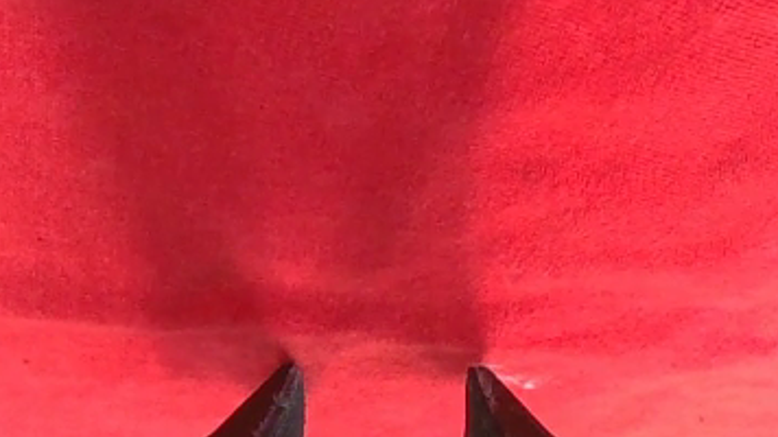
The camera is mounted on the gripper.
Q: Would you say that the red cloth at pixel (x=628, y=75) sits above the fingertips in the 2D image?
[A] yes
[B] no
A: A
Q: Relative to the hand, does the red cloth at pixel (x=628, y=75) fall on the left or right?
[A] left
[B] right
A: B
